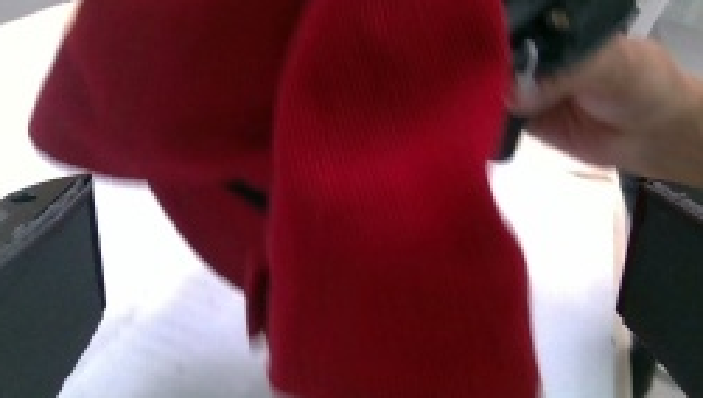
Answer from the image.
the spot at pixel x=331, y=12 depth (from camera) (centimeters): 10.0
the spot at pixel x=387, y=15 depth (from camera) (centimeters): 9.8
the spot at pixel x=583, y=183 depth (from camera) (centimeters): 57.1
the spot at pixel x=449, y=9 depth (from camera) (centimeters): 9.8
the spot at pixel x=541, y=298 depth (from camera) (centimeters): 42.9
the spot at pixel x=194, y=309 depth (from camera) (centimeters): 33.6
